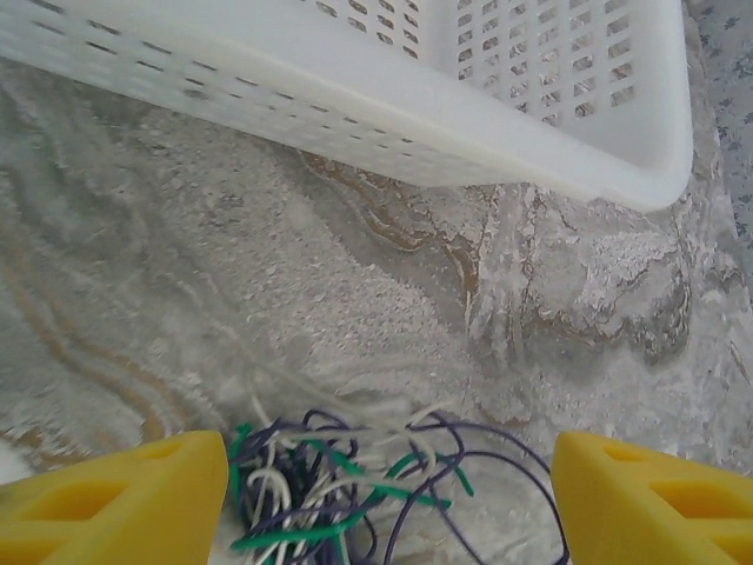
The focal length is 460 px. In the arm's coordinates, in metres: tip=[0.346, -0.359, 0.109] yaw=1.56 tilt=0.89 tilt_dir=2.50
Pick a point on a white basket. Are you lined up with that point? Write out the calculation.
White basket: at (406, 91)
Going straight down, the gripper lands at: (246, 429)
Offset right in the picture ≈ -0.009 m, after correcting for the viewing angle (in raw pixels, the point is right of the landing spot)
Offset up in the picture ≈ 0.070 m
Picture right, in the arm's axes = (cos(yaw), sin(yaw)) = (cos(1.56), sin(1.56)) = (0.011, 1.000)
Picture up, in the arm's axes = (-sin(yaw), cos(yaw)) = (-1.000, 0.011)
Move = offset right × picture right + offset up × picture up = -0.009 × (0.011, 1.000) + 0.070 × (-1.000, 0.011) = (-0.070, -0.008) m
New position = tip + move = (0.346, -0.359) + (-0.070, -0.008) = (0.276, -0.367) m
Length of the move = √((-0.070)² + (-0.008)²) = 0.070 m
Lined up (within 0.02 m)? 0.070 ≥ 0.02, so no
